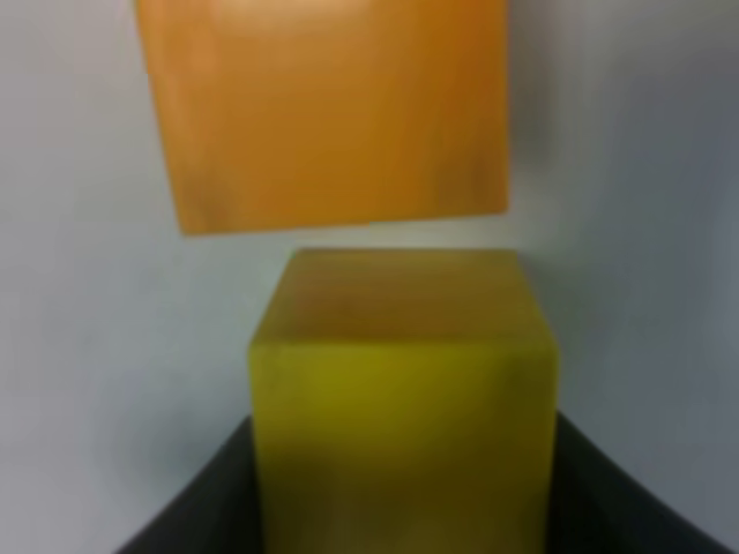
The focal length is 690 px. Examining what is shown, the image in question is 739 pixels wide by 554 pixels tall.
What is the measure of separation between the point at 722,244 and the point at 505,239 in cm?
3.8

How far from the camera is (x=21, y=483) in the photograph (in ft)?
0.49

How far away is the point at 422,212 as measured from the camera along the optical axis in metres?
0.10

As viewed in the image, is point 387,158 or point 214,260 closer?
point 387,158

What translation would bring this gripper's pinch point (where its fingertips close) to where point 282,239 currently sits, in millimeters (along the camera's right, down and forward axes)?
(-20, -38, 8)

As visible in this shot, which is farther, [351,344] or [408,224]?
[408,224]

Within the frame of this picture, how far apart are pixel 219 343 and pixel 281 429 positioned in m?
0.04

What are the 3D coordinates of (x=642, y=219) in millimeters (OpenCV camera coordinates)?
(49, -11, 124)

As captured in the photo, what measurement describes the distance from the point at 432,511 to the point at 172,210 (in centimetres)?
6.9

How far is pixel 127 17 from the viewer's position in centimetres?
11.5

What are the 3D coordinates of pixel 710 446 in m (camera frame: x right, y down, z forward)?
(0.049, 0.023, 0.100)

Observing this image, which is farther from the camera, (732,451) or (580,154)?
(580,154)

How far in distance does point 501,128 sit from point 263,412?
0.170 feet

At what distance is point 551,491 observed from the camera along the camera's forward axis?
0.11m

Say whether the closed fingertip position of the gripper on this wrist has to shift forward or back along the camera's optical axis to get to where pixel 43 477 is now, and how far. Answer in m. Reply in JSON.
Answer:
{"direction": "forward", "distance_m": 0.029}

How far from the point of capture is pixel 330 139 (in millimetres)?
91

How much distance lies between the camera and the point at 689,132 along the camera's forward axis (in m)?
0.12

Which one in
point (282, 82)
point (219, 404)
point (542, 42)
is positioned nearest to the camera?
point (282, 82)

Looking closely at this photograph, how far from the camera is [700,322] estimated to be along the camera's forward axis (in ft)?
0.43

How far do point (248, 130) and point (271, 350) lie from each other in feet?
0.10

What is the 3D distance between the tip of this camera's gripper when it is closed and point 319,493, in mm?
19

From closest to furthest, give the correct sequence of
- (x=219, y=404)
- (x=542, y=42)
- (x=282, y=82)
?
(x=282, y=82) < (x=542, y=42) < (x=219, y=404)

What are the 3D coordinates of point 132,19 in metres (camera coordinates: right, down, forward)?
(-0.038, -0.043, 0.115)

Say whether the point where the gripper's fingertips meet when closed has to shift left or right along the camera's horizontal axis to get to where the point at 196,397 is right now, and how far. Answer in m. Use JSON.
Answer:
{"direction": "left", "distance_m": 0.039}

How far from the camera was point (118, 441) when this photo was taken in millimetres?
107

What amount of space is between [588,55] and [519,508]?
0.07 meters

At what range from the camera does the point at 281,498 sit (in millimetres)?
106
